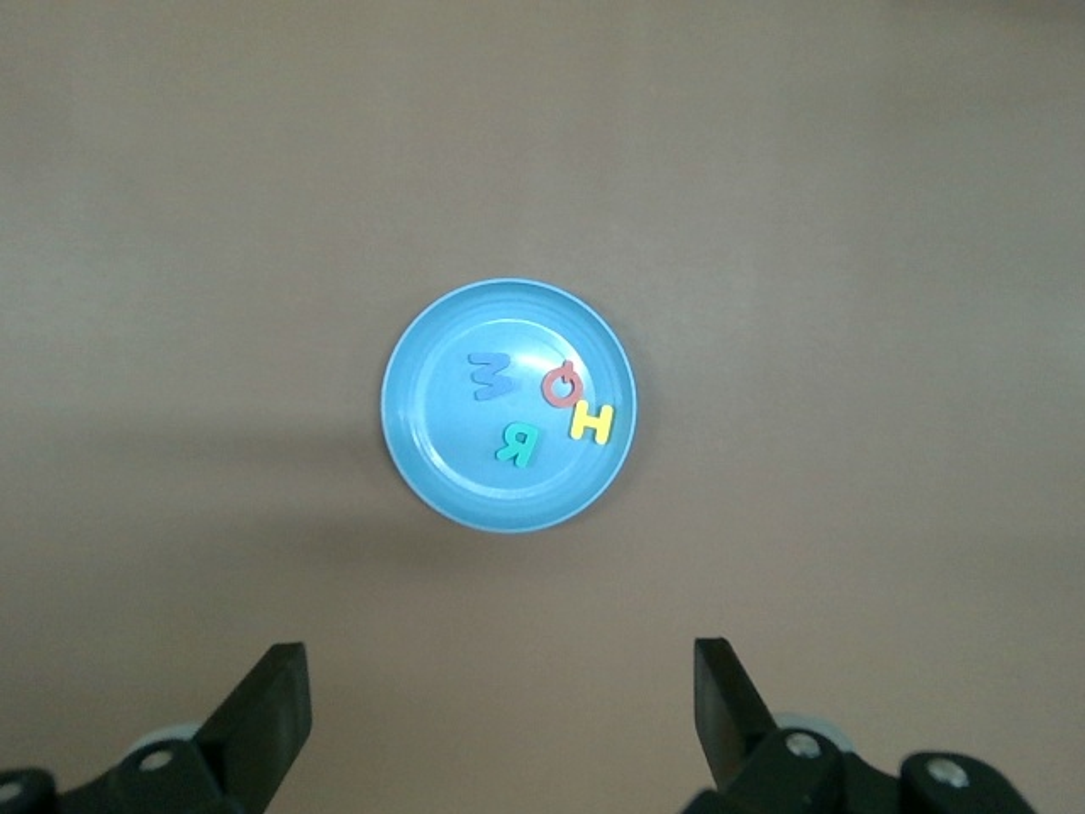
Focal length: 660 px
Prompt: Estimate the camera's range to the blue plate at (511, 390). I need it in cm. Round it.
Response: Its depth is about 53 centimeters.

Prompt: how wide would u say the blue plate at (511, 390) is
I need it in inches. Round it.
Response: Something like 8 inches.

